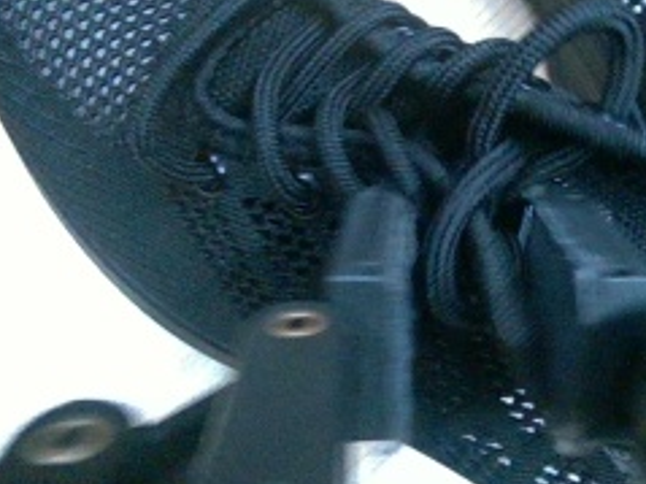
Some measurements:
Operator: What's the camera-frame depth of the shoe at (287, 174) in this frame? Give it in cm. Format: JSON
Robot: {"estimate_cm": 10.6}
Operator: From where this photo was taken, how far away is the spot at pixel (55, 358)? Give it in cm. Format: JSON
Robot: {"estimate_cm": 18.0}
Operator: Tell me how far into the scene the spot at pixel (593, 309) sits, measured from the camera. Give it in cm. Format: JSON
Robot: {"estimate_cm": 7.0}
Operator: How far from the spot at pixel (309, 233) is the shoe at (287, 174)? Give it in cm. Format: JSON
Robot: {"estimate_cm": 1.2}
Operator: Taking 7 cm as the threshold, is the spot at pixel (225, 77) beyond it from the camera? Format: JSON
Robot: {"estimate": true}
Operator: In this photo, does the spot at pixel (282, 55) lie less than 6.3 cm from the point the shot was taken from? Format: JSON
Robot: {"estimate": false}
